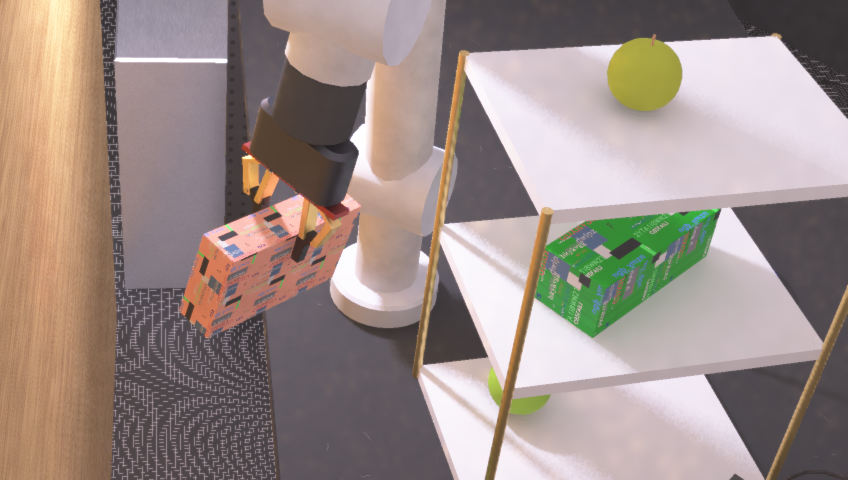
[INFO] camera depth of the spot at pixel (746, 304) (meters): 1.33
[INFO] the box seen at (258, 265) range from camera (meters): 1.18
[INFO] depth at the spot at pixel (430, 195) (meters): 1.46
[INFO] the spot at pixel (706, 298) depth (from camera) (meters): 1.33
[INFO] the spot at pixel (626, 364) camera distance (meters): 1.25
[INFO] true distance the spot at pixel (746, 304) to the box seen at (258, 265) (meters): 0.49
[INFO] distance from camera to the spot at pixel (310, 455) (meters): 1.41
